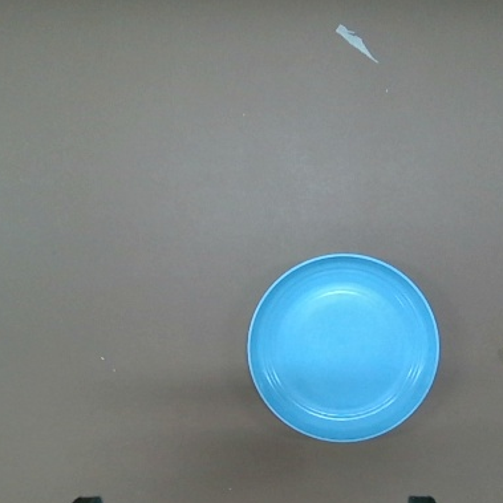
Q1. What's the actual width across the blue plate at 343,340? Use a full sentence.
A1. From the image, the width of the blue plate at 343,340 is estimated at 19.6 centimetres.

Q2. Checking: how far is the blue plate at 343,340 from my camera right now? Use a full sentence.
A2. The blue plate at 343,340 has a depth from the camera of 54.9 centimetres.

